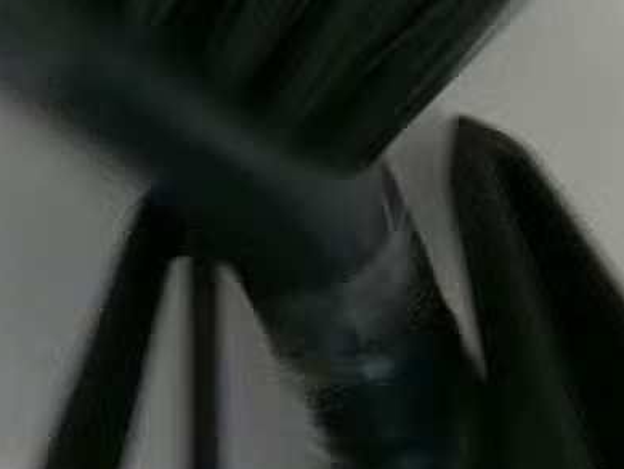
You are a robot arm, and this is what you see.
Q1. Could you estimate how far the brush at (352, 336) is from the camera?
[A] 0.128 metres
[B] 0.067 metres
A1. [A]

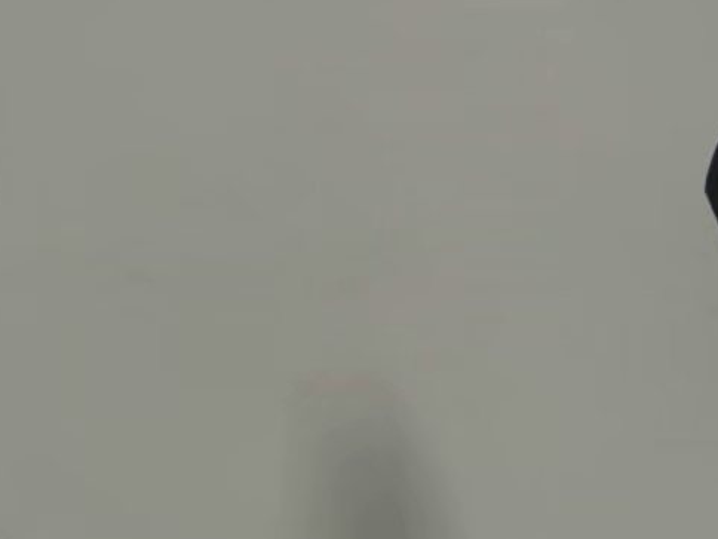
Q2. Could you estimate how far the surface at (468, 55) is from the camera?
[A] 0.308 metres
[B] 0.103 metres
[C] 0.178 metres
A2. [A]

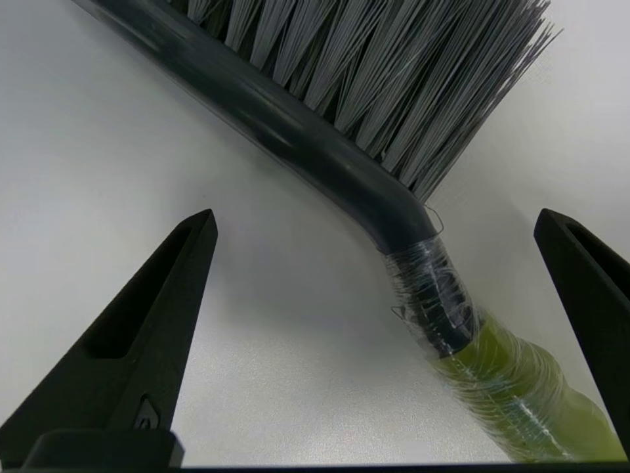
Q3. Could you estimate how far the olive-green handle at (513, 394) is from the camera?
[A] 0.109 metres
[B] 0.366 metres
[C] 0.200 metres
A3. [A]

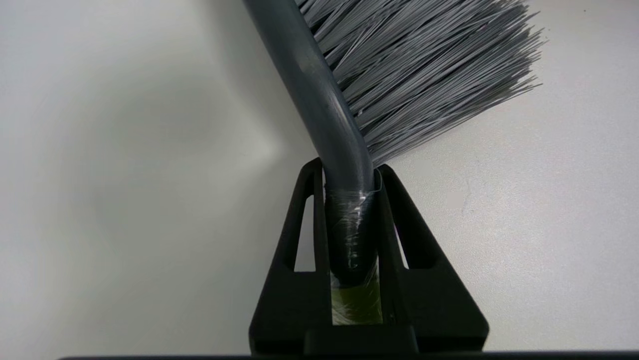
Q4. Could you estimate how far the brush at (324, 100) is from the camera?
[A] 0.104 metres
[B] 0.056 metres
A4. [A]

